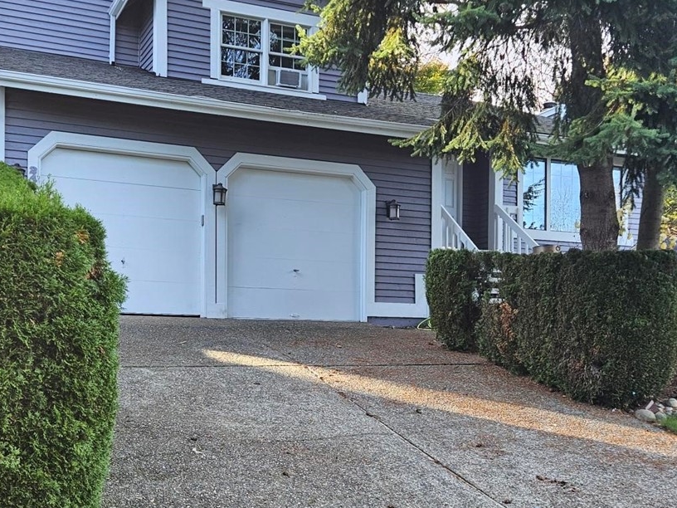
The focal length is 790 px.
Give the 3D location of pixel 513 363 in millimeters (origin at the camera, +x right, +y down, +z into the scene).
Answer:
(1874, 1204, 8662)

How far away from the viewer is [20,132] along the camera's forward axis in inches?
406

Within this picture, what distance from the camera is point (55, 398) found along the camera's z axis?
3.19m

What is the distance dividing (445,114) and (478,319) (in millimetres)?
2419

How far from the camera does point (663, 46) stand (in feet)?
24.4

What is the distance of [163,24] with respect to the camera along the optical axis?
476 inches

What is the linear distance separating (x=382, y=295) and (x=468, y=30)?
20.1 feet

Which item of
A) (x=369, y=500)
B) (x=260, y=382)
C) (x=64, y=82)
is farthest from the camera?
(x=64, y=82)

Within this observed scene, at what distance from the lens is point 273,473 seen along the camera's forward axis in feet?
16.5

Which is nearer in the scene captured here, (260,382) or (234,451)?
(234,451)

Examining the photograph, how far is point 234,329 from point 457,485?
5372 millimetres

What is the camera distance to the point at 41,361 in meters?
3.18

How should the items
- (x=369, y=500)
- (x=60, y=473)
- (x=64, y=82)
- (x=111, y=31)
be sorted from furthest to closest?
1. (x=111, y=31)
2. (x=64, y=82)
3. (x=369, y=500)
4. (x=60, y=473)

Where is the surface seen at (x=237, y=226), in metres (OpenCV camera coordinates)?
(-1.50, -0.39, 11.72)

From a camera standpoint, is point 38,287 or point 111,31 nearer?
point 38,287

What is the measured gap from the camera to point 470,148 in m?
8.99

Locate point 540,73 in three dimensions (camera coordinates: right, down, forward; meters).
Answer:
(2.23, -1.98, 9.26)

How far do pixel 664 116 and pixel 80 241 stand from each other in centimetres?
568

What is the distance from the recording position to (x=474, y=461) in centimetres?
569

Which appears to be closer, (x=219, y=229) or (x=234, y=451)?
(x=234, y=451)

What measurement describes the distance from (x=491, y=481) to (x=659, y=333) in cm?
293

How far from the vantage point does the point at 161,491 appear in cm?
454

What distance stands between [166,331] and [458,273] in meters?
3.57
